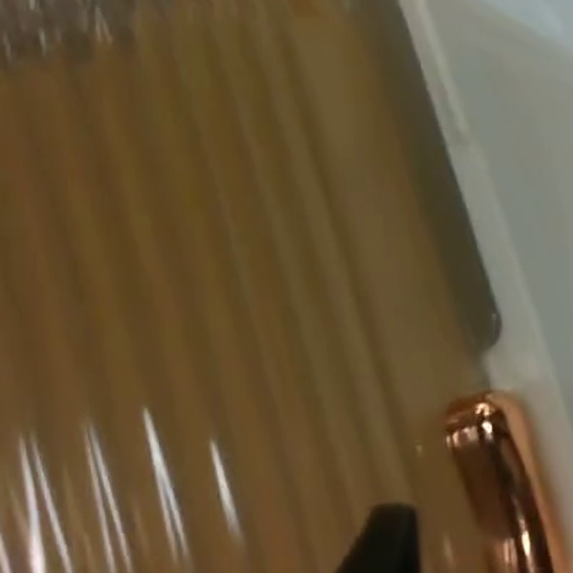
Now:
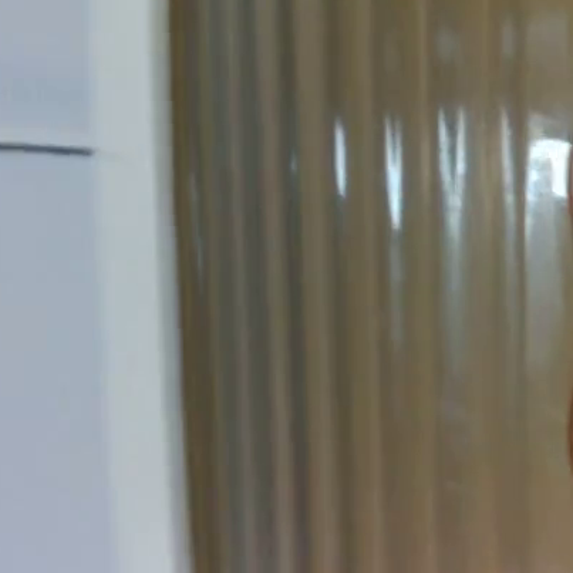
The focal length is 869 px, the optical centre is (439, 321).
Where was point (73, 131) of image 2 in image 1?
out of view
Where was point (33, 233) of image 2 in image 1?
out of view
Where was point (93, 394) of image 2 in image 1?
out of view
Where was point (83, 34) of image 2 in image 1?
out of view
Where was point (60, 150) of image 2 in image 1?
out of view
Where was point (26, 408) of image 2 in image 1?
out of view
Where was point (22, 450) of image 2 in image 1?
out of view
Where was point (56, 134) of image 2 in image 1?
out of view
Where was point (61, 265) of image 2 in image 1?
out of view
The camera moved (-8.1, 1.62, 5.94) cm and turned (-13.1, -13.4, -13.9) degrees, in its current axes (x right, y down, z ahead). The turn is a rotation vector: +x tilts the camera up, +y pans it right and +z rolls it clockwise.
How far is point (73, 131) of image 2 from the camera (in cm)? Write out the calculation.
Same point in image 1: out of view, so can't triangulate
Depth by eye ~ 36.5 cm
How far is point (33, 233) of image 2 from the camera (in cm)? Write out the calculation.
Same point in image 1: out of view, so can't triangulate
Depth by eye ~ 36.5 cm
